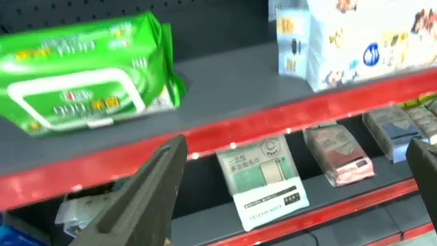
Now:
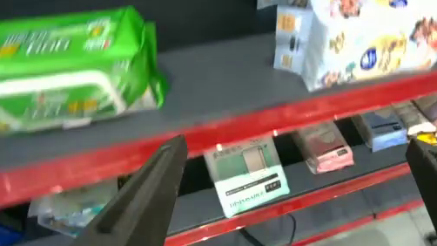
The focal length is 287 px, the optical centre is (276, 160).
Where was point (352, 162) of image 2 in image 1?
[372, 173]
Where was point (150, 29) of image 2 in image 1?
[166, 31]
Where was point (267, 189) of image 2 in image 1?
[286, 202]
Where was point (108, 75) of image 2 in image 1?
[127, 72]
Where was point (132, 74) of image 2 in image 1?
[150, 72]
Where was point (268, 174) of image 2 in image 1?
[286, 186]
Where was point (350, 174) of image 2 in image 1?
[371, 187]
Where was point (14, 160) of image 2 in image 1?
[43, 158]
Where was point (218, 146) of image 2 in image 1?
[230, 146]
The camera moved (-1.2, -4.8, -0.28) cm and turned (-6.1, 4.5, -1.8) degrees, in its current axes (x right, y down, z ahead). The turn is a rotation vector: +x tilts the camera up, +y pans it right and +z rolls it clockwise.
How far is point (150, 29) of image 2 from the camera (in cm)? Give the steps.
Same point in image 1: (166, 31)
Lens distortion: small
With the camera's turn undone = (166, 31) rotated by (6.1, -4.5, 1.8) degrees = (137, -17)
Parallax in y = -17 − 29 = -46 px
Pixels from centre = -17 − 160 = -177 px
Depth = (focal length × move down − pixels from centre × move ahead) / parallax = (287 × (-4.8) − (-177) × (-0.28)) / (-46) = (-1377.6 − 49.56) / (-46) = -1427.16 / (-46) = 31.0 cm
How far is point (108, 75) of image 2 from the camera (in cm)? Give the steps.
Same point in image 1: (127, 72)
Lens distortion: small
With the camera's turn undone = (127, 72) rotated by (6.1, -4.5, 1.8) degrees = (94, 27)
Parallax in y = 27 − 75 = -48 px
Pixels from centre = 27 − 160 = -133 px
Depth = (focal length × move down − pixels from centre × move ahead) / parallax = (287 × (-4.8) − (-133) × (-0.28)) / (-48) = (-1377.6 − 37.24) / (-48) = -1414.84 / (-48) = 29.5 cm
